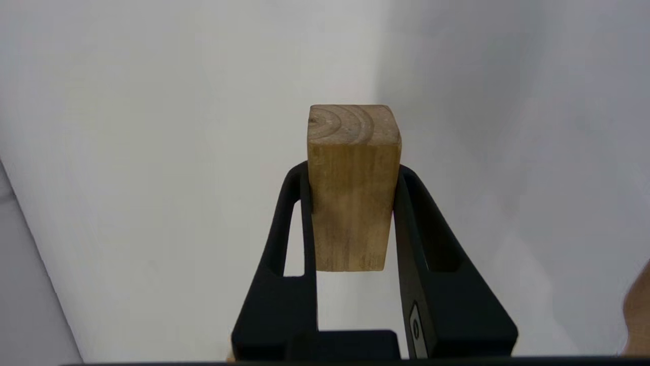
Prompt: i need the depth for the small wood block at pixel column 353, row 131
Response: 0.106 m

Prompt: Find the true width of the small wood block at pixel column 353, row 131.
Response: 0.028 m

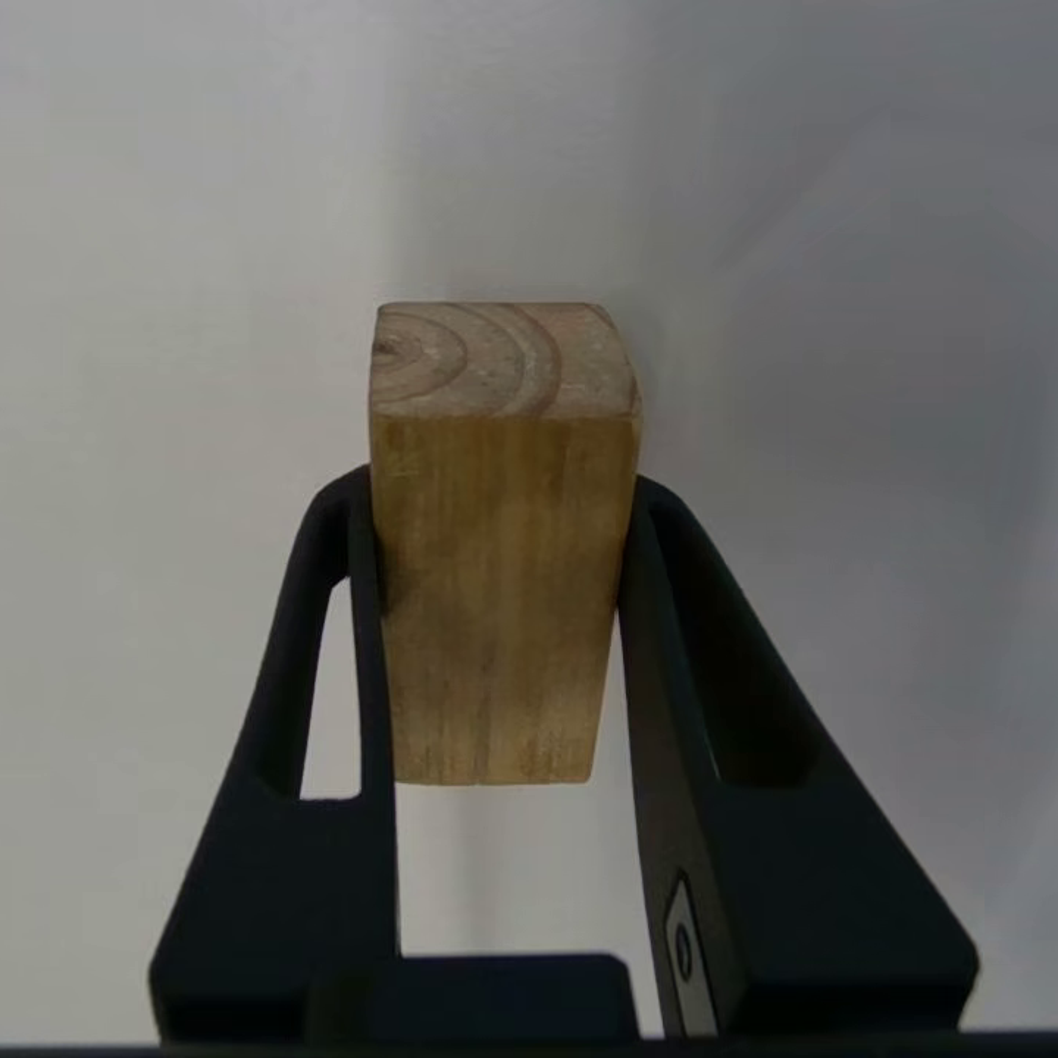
Prompt: i need the depth for the small wood block
Response: 0.107 m

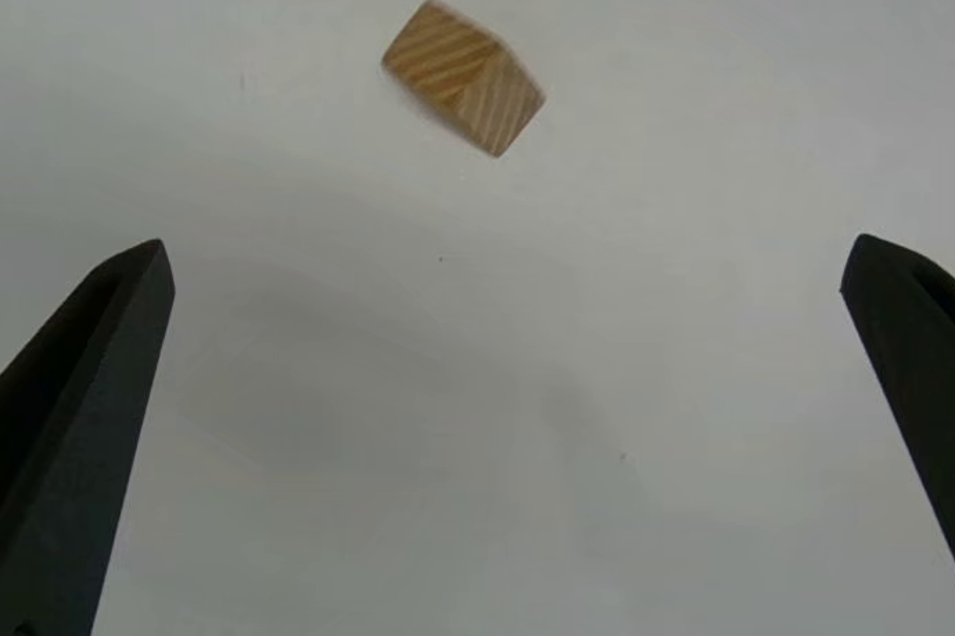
Prompt: i need the depth for the plain solid light-wood block
Response: 0.272 m

